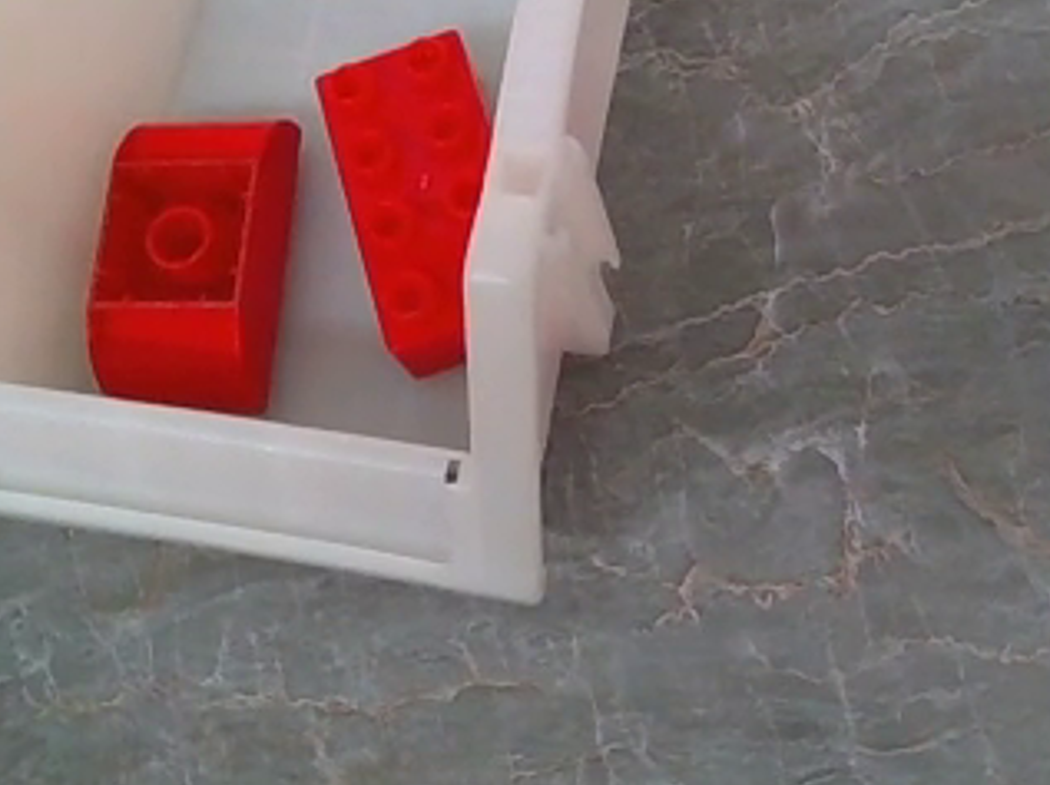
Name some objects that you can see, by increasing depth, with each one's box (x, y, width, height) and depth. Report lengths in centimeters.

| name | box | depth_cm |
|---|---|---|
| red toy brick | [89, 123, 212, 291] | 25.4 |
| red toy brick | [318, 33, 172, 345] | 25.8 |

